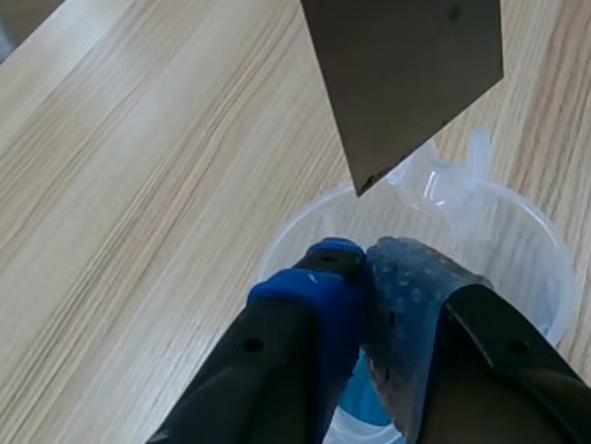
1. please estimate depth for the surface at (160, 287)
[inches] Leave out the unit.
13.6
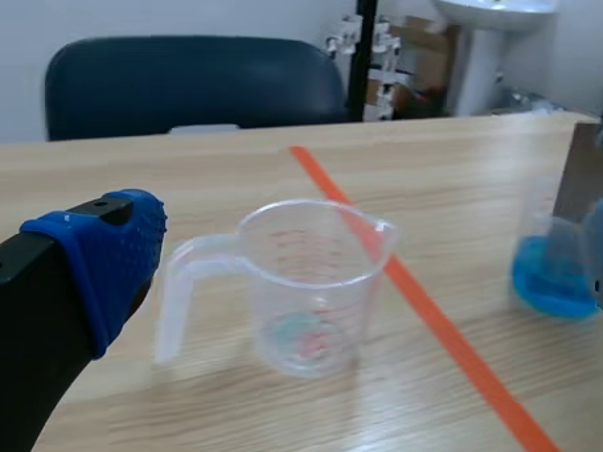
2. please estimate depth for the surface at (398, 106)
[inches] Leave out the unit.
100.7
